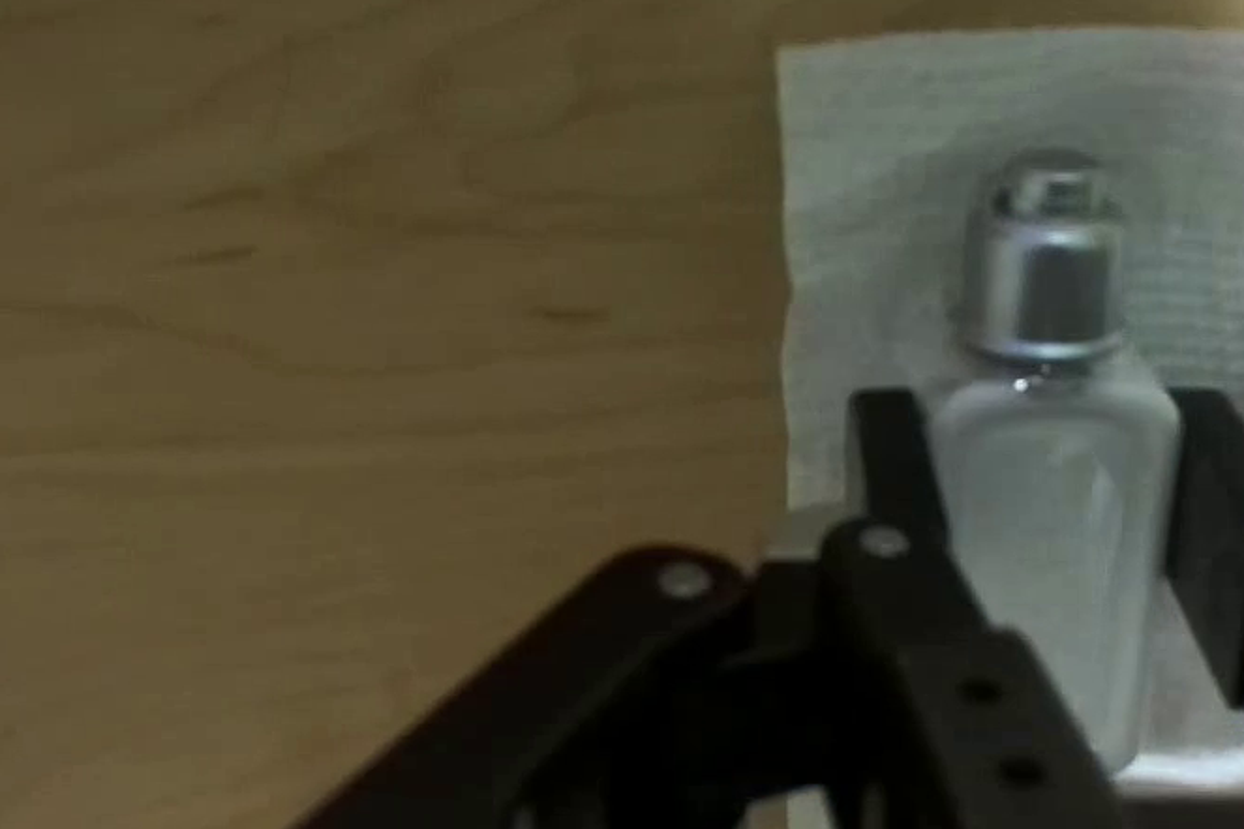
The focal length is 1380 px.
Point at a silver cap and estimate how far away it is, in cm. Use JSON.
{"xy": [1046, 233], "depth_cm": 15.7}
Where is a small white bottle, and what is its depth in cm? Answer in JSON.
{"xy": [1055, 426], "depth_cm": 15.7}
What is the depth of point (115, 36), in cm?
15.3
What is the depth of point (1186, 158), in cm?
16.9
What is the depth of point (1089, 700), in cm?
17.3
